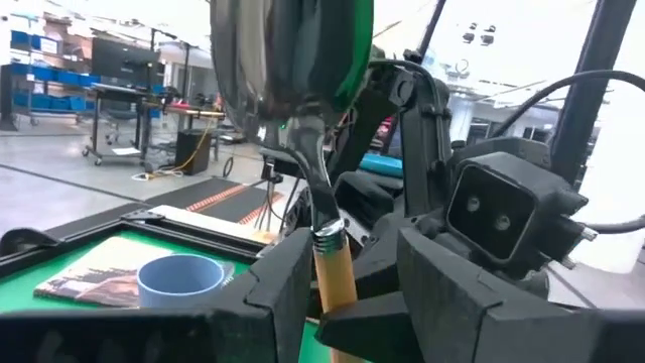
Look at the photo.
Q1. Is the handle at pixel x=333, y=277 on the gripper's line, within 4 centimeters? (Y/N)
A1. Y.

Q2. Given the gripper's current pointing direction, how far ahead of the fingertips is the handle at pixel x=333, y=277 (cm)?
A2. 1.1 centimeters.

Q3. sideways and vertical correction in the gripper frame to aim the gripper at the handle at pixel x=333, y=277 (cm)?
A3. 0.7 centimeters to the left and 2.3 centimeters down.

